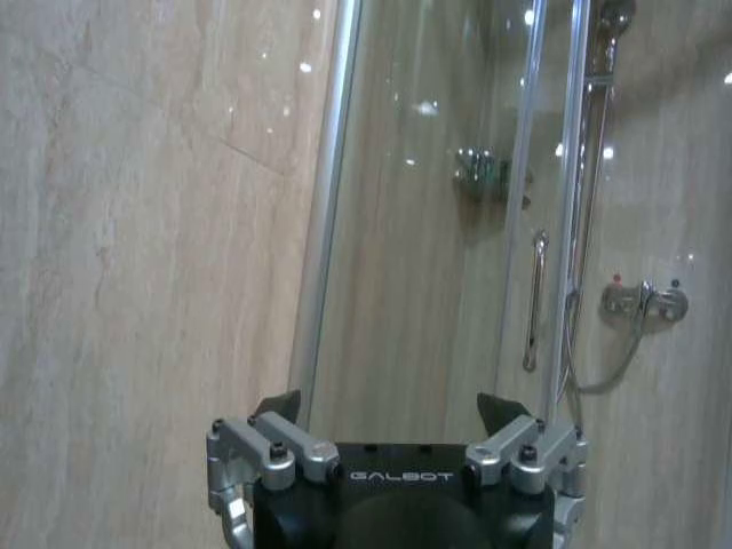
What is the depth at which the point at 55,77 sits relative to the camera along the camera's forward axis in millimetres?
366

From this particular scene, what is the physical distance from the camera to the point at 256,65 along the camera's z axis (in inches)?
21.82

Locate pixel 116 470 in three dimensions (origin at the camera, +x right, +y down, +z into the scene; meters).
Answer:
(-0.311, 0.173, 0.449)

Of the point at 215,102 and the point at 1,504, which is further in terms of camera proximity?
the point at 215,102

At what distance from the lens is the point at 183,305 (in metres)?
0.50

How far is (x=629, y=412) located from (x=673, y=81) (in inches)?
29.14

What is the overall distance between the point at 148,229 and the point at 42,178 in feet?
0.34

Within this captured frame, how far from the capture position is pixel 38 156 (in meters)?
0.36

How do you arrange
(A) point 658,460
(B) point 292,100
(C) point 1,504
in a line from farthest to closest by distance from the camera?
(A) point 658,460 > (B) point 292,100 > (C) point 1,504

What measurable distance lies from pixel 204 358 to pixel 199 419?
0.220 feet

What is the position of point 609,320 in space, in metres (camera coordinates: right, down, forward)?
(0.705, 0.088, 1.102)

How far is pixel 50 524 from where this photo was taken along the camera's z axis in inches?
15.76

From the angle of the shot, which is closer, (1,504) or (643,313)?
(1,504)

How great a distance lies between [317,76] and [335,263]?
9.97 inches

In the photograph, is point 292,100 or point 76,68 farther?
point 292,100

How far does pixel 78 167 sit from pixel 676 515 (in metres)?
1.35

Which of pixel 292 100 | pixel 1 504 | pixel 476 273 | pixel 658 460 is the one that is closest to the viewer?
pixel 1 504

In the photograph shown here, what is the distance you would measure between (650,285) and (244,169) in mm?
1116

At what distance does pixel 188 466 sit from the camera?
527 mm

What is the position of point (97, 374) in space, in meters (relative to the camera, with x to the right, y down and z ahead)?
(-0.314, 0.080, 0.423)

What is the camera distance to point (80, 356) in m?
0.41

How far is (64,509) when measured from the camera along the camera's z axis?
16.10 inches

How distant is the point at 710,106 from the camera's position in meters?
1.04
